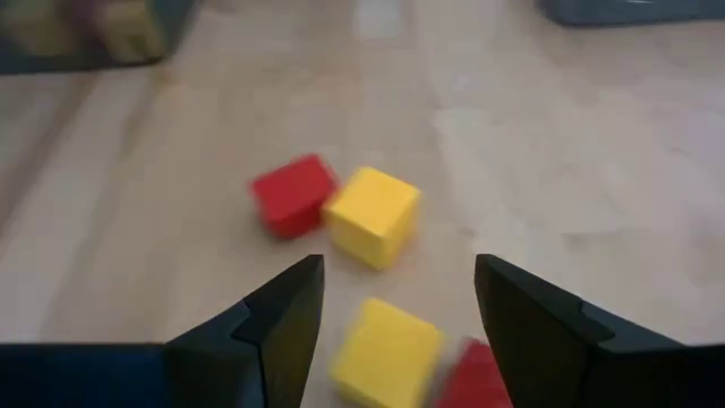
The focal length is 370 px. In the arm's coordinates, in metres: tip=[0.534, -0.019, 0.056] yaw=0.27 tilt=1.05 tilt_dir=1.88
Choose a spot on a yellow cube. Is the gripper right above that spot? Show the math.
Yellow cube: pixel (372, 215)
Going straight down, the gripper lands at: (398, 306)
Offset right in the image ≈ -0.009 m
Offset up in the image ≈ 0.040 m
Image right, in the arm's axes = (cos(yaw), sin(yaw)) = (cos(0.27), sin(0.27)) = (0.964, 0.267)
Image up, in the arm's axes = (-sin(yaw), cos(yaw)) = (-0.267, 0.964)
Move = offset right × image right + offset up × image up = -0.009 × (0.964, 0.267) + 0.040 × (-0.267, 0.964) = (-0.019, 0.036) m
Goal = tip + move = (0.534, -0.019) + (-0.019, 0.036) = (0.515, 0.017) m
Length of the move = √((-0.019)² + 0.036²) = 0.041 m
Lined up (within 0.02 m)? 0.041 ≥ 0.02, so no
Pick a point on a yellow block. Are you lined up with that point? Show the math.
Yellow block: pixel (385, 354)
Going straight down, the gripper lands at: (398, 306)
Offset right in the image ≈ -0.005 m
Offset up in the image ≈ -0.016 m
Image right, in the arm's axes = (cos(yaw), sin(yaw)) = (cos(0.27), sin(0.27)) = (0.964, 0.267)
Image up, in the arm's axes = (-sin(yaw), cos(yaw)) = (-0.267, 0.964)
Move = offset right × image right + offset up × image up = -0.005 × (0.964, 0.267) + (-0.016) × (-0.267, 0.964) = (-0.001, -0.017) m
Goal = tip + move = (0.534, -0.019) + (-0.001, -0.017) = (0.533, -0.036) m
Length of the move = √((-0.001)² + (-0.017)²) = 0.017 m
Lined up (within 0.02 m)? 0.017 < 0.02, so yes
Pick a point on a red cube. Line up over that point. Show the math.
Red cube: pixel (292, 194)
Going straight down, the gripper lands at: (398, 306)
Offset right in the image ≈ -0.046 m
Offset up in the image ≈ 0.058 m
Image right, in the arm's axes = (cos(yaw), sin(yaw)) = (cos(0.27), sin(0.27)) = (0.964, 0.267)
Image up, in the arm's axes = (-sin(yaw), cos(yaw)) = (-0.267, 0.964)
Move = offset right × image right + offset up × image up = -0.046 × (0.964, 0.267) + 0.058 × (-0.267, 0.964) = (-0.060, 0.044) m
Goal = tip + move = (0.534, -0.019) + (-0.060, 0.044) = (0.474, 0.025) m
Length of the move = √((-0.060)² + 0.044²) = 0.074 m
Lined up before moving (within 0.02 m)? 0.074 ≥ 0.02, so no
